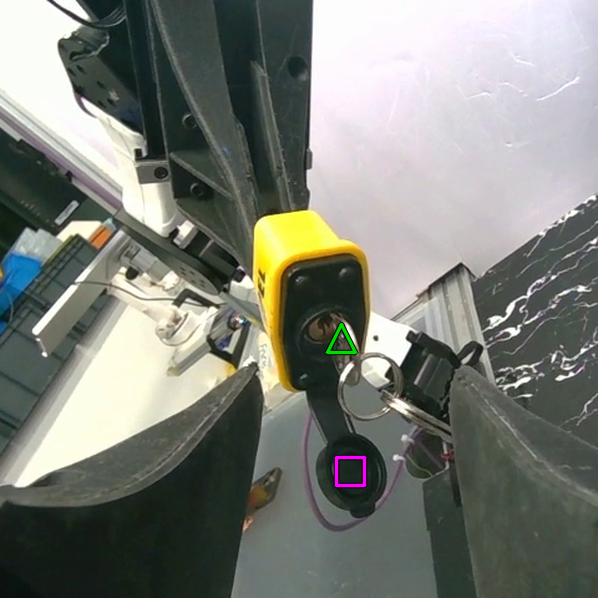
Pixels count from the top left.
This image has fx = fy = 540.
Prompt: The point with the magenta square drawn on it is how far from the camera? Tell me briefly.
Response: It's 16.6 centimetres away.

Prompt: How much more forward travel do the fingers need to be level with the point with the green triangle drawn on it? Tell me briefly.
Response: I'd say 1.3 centimetres.

